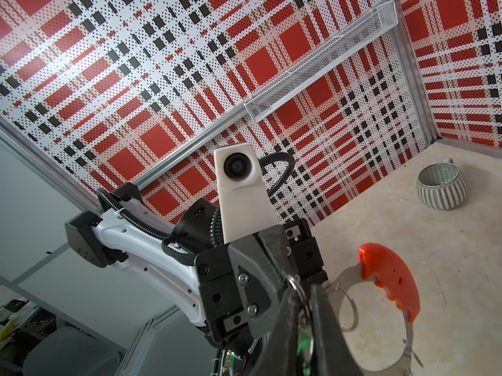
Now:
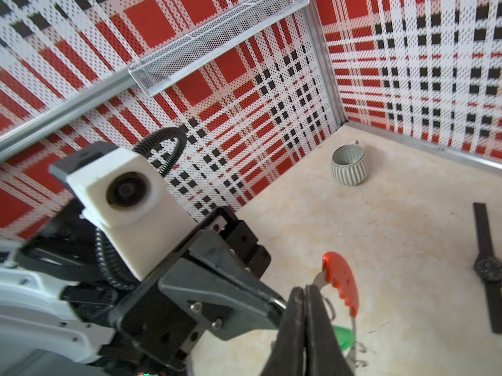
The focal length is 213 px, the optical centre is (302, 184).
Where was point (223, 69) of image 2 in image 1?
[312, 95]
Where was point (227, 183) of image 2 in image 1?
[308, 197]
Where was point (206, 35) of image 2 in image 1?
[301, 69]
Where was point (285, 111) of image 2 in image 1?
[367, 130]
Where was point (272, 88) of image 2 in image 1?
[356, 108]
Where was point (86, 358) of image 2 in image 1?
[198, 322]
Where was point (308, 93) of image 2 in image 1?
[394, 111]
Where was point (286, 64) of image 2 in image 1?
[372, 84]
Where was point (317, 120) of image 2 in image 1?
[403, 138]
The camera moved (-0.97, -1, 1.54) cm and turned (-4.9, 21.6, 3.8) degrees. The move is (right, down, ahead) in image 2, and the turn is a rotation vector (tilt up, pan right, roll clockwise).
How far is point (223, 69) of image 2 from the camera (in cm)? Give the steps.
In image 1: (312, 95)
Lens distortion: small, but non-square pixels can throw off triangulation
Estimated depth ~ 59.2 cm
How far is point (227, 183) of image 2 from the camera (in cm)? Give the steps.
In image 1: (308, 197)
Lens distortion: small
With the camera's turn undone = (308, 197) rotated by (4.9, -21.6, -3.8) degrees = (225, 181)
Disparity in x = 225 - 227 = -2 px, too small to triangulate
Estimated depth ~ 72.3 cm
